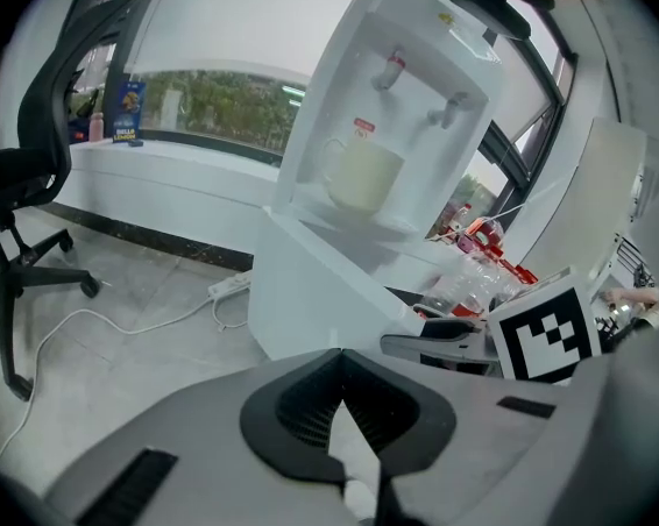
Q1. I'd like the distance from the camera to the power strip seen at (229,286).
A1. Around 0.556 m

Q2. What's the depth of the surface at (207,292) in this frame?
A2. Around 0.540 m

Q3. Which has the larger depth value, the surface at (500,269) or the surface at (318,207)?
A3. The surface at (500,269)

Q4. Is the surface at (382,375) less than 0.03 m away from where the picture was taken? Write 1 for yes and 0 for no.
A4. 0

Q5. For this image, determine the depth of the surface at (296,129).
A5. Around 0.210 m

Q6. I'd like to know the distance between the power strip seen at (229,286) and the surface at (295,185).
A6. Around 0.459 m

